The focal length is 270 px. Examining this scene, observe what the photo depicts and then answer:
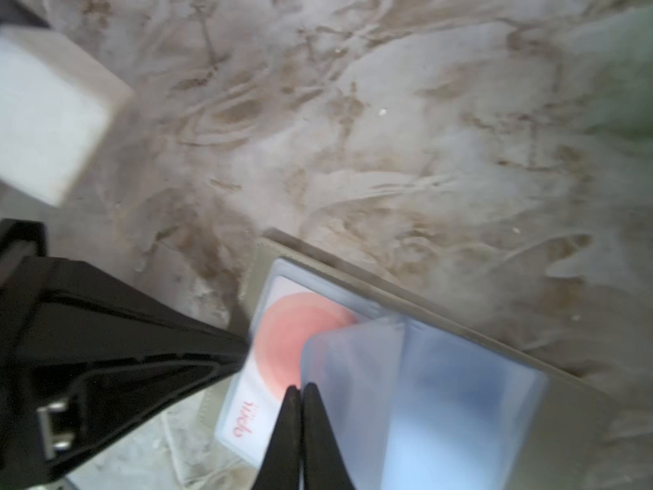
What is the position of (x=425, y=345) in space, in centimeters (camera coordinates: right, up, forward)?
(4.3, -4.2, 12.7)

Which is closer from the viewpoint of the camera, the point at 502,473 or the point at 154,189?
the point at 502,473

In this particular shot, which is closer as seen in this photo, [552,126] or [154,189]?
[552,126]

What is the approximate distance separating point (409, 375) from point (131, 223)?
0.166 metres

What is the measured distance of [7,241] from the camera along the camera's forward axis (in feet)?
0.320

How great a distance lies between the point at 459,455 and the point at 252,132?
170 mm

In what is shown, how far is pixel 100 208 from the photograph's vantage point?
15.3 centimetres

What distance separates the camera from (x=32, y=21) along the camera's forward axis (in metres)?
0.055

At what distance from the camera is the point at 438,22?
128 millimetres

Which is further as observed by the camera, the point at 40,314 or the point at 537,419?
the point at 537,419

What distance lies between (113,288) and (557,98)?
7.68 inches

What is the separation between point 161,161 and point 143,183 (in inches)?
0.61

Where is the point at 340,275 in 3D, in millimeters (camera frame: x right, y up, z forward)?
(6, -14, 135)

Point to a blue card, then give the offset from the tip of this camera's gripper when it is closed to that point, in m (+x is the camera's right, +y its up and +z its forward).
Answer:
(450, 403), offset (0.063, -0.014, 0.031)

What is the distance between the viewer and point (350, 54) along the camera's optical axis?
5.24 inches

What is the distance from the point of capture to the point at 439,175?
5.08 inches

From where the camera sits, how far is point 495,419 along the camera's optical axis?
12.4 centimetres

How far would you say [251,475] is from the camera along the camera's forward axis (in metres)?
0.142
